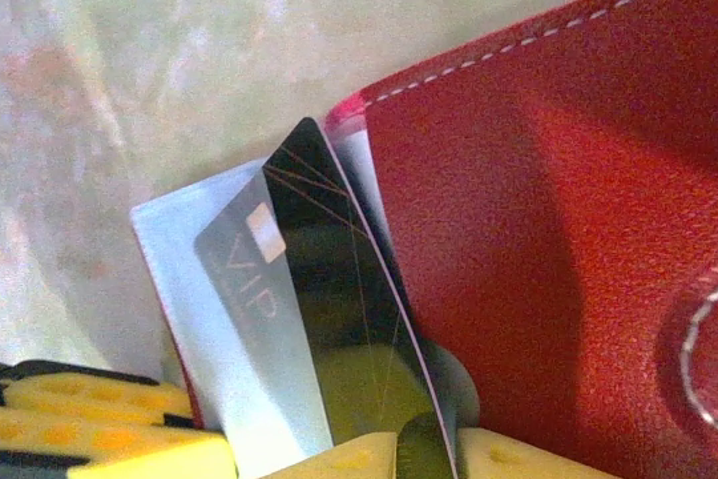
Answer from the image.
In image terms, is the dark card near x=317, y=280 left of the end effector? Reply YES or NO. YES
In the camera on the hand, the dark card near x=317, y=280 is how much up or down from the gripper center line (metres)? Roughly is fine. 0.02 up
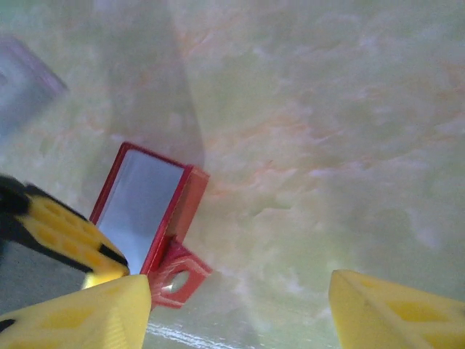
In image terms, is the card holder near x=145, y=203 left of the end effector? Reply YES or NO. YES
